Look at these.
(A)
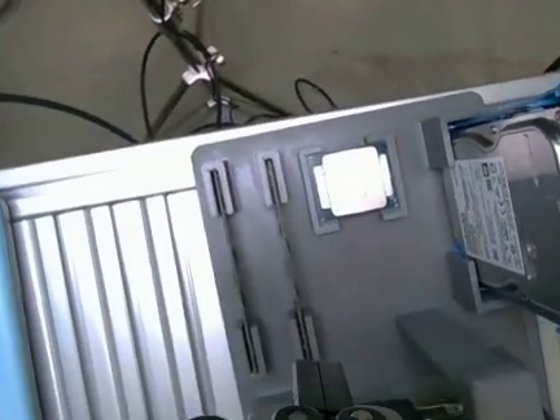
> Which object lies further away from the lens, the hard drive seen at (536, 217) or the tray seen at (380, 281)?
The tray, by depth.
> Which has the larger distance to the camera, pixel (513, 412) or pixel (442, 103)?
It would be pixel (442, 103).
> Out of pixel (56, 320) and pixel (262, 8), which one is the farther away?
The farther one is pixel (262, 8).
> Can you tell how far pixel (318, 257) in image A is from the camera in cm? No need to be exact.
Estimated at 36 centimetres.
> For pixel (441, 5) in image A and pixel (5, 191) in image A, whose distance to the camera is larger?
Pixel (441, 5) in image A, by depth.
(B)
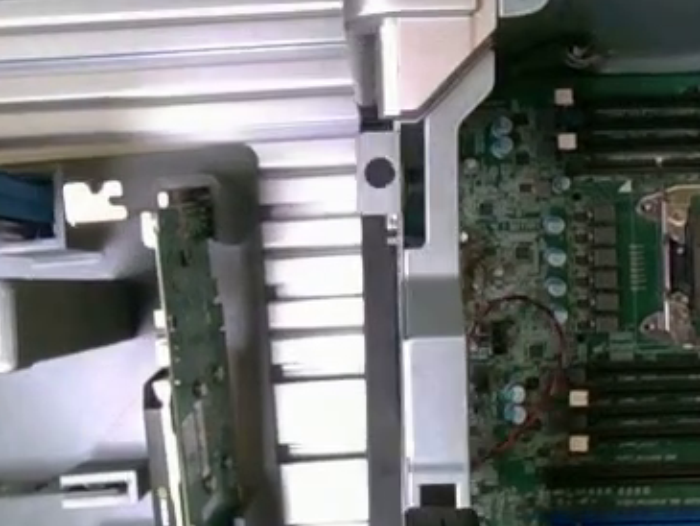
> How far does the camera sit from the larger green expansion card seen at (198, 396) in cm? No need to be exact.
Around 31 centimetres.
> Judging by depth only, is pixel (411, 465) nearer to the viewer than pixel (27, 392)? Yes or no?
Yes
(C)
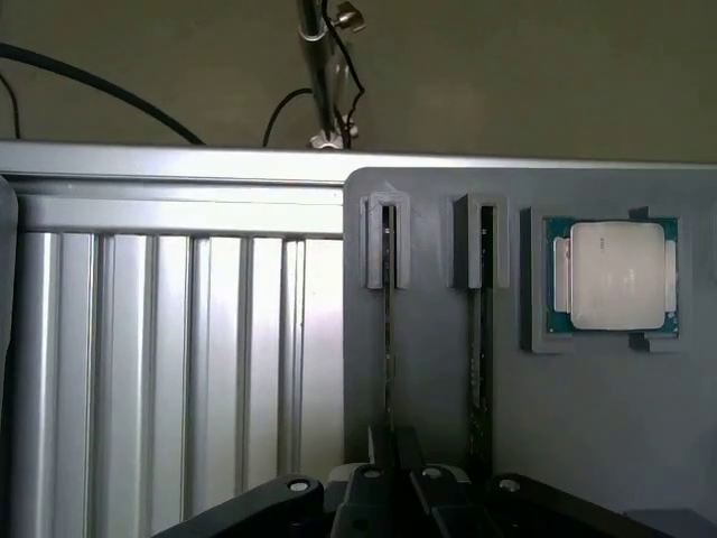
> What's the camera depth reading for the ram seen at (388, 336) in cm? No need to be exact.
I'd estimate 17 centimetres.
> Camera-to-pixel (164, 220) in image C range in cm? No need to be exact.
Estimated at 19 centimetres.
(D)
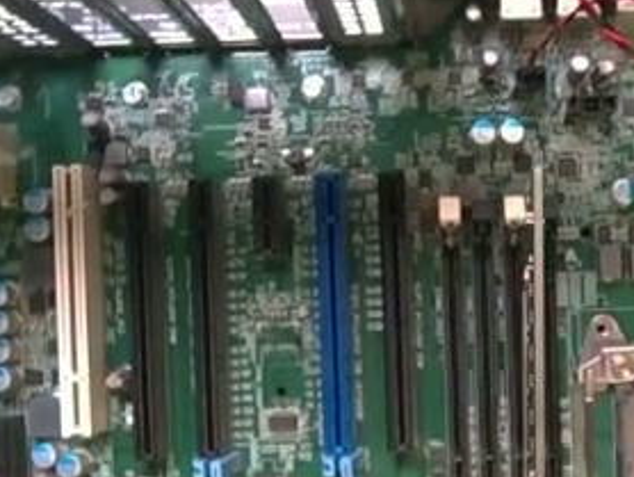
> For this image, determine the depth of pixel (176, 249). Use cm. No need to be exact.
Close to 31 centimetres.
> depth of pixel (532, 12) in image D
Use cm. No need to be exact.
28 centimetres.
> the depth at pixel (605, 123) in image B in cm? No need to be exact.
About 35 centimetres from the camera.
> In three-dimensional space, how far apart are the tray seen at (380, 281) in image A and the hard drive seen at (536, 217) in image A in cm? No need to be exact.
Approximately 14 centimetres.
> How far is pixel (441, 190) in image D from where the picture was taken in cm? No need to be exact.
30 centimetres, roughly.
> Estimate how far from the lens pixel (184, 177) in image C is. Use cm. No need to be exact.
Maybe 19 centimetres.
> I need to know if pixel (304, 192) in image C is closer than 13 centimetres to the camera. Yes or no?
No
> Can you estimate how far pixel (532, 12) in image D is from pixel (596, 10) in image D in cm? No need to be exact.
Around 2 centimetres.
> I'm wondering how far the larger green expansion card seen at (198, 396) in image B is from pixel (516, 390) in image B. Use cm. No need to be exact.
It's about 14 centimetres.
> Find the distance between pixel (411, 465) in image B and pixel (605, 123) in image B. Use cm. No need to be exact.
~21 centimetres
